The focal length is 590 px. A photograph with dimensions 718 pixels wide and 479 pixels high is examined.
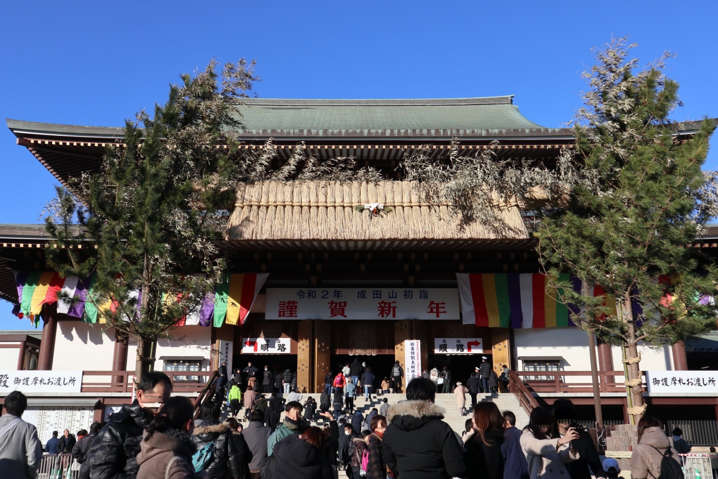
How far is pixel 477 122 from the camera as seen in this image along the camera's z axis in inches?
912

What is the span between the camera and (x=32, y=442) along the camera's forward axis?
4.82m

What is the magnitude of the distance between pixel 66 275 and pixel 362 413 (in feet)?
27.1

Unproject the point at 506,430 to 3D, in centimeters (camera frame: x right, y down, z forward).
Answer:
(130, 169, 518)

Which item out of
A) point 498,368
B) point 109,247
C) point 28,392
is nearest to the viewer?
point 109,247

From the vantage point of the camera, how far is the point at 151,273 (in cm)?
1217

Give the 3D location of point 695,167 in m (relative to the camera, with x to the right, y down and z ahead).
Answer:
(7.11, -1.53, 12.38)

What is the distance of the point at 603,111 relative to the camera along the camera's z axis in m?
14.2

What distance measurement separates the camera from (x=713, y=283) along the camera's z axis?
485 inches

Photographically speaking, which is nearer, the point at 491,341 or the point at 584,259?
the point at 584,259

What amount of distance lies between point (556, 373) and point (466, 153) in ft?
22.5

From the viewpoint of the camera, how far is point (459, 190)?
16172 millimetres

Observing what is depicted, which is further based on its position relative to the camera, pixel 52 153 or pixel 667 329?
pixel 52 153

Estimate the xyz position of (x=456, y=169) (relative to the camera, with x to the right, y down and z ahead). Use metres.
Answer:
(2.85, -2.05, 17.14)

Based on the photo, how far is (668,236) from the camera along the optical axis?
12562mm

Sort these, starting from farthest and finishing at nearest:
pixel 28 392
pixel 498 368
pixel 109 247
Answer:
pixel 498 368
pixel 28 392
pixel 109 247

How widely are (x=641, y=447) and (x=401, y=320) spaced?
1359cm

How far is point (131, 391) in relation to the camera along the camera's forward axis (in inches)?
614

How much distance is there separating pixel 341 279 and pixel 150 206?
8.48m

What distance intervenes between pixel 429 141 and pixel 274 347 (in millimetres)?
8088

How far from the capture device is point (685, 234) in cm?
1247

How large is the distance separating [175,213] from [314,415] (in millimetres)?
5974

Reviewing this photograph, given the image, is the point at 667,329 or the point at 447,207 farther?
the point at 447,207
